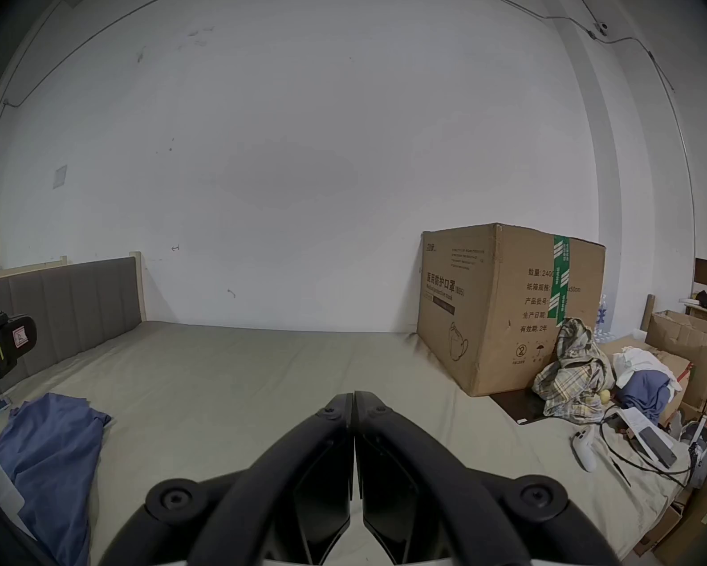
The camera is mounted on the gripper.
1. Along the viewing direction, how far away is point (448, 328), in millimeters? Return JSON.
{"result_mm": 852}
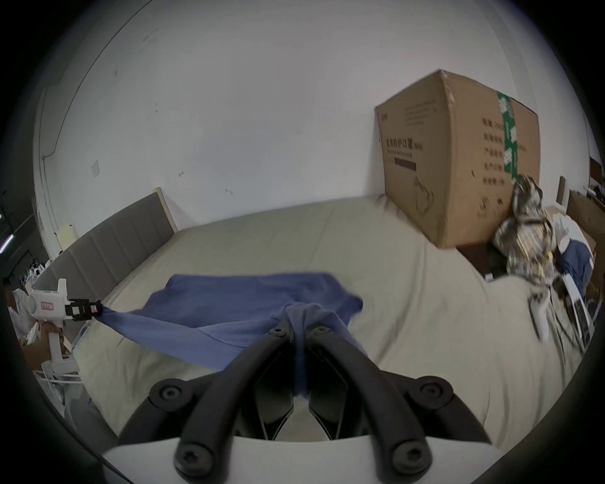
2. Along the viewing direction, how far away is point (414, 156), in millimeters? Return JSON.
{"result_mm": 497}
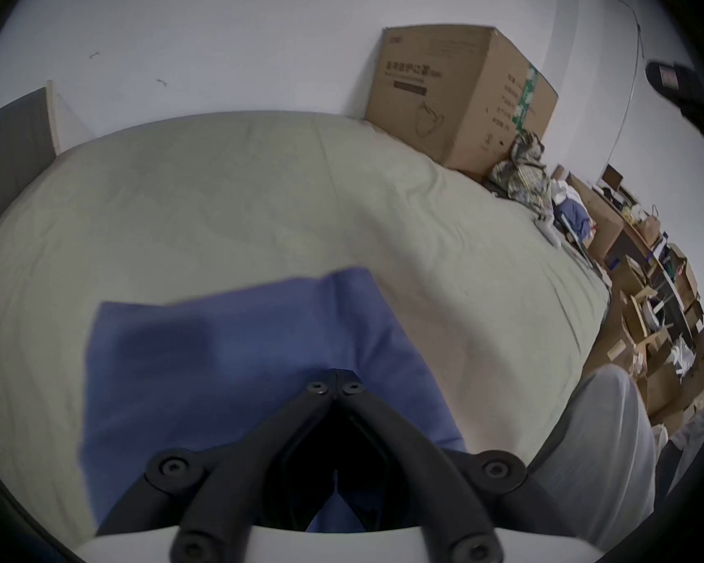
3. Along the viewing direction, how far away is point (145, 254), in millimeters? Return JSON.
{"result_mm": 229}
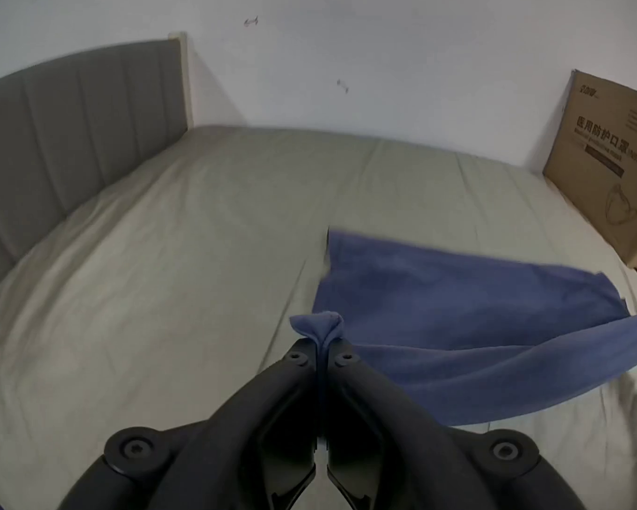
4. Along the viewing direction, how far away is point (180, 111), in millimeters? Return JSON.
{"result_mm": 746}
